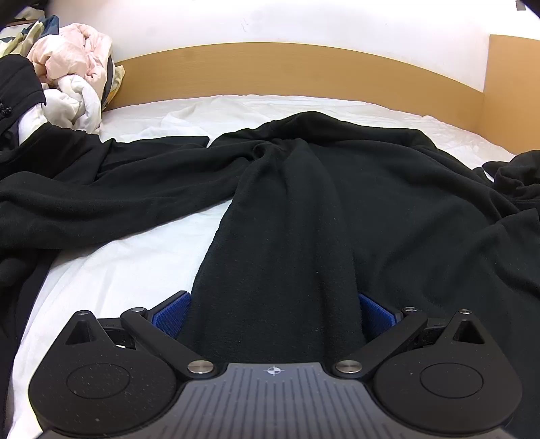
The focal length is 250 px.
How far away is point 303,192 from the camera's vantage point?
216 millimetres

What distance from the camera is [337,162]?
28.7 centimetres

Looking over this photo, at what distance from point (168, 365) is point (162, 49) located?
3.607 ft

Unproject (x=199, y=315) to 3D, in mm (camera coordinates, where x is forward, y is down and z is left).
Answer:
(127, 46, 41)

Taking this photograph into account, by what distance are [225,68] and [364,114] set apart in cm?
53.8

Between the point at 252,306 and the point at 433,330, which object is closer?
the point at 433,330

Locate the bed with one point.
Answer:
(128, 270)

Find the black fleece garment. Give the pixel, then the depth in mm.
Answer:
(303, 209), 196 mm

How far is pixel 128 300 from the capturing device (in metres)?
0.138

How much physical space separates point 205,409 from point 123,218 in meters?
0.205

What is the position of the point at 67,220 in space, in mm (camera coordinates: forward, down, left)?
(173, -10, 193)

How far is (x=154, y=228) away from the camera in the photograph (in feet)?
0.652

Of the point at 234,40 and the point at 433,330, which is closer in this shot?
the point at 433,330

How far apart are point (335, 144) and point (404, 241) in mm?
212

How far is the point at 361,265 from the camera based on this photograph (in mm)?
159

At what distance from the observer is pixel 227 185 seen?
0.796ft

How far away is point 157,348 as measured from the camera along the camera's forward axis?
0.218 ft

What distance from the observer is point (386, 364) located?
0.057 m

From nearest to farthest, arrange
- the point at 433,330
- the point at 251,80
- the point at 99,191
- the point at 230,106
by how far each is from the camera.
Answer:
the point at 433,330, the point at 99,191, the point at 230,106, the point at 251,80
